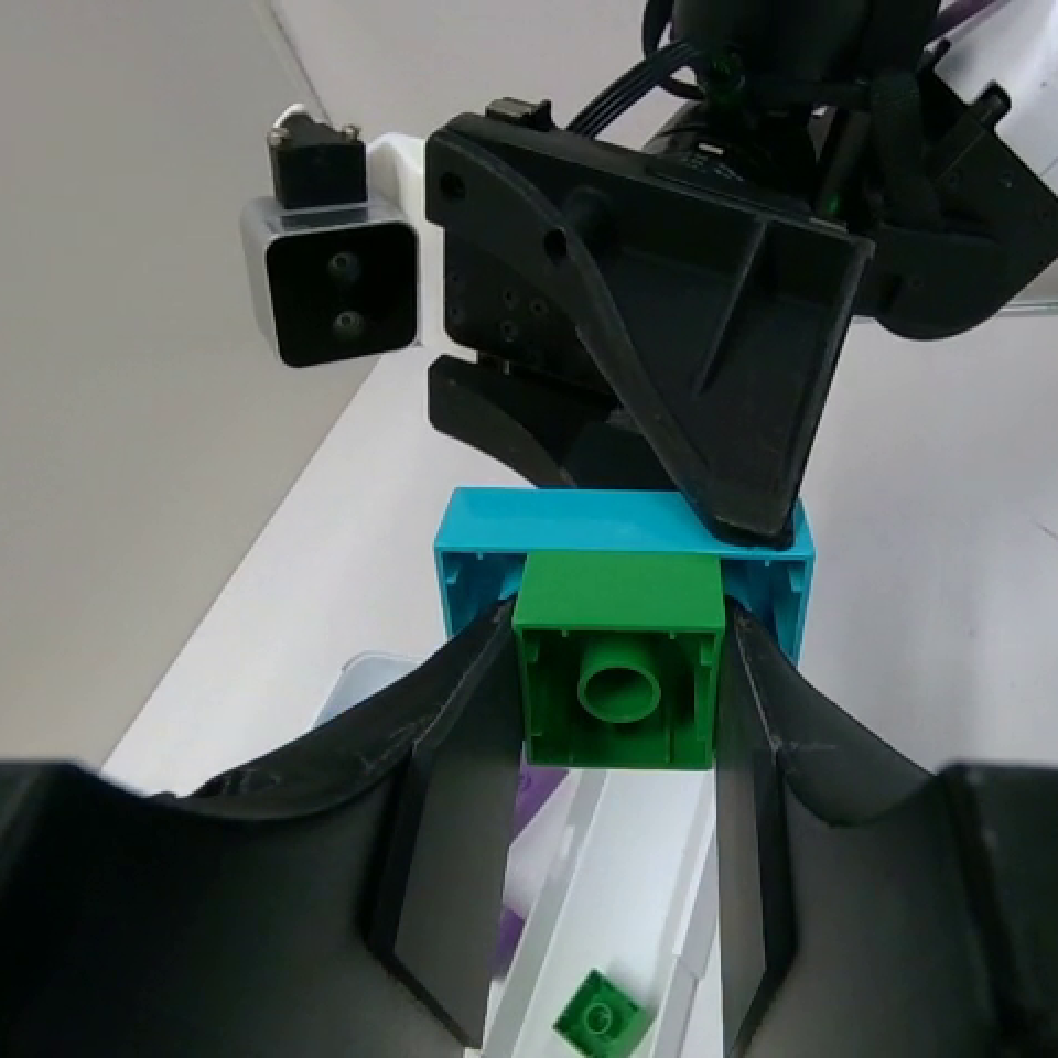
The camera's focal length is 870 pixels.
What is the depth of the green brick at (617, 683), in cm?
14.8
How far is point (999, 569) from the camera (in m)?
0.528
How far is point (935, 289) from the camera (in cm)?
26.8
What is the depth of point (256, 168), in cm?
70.6
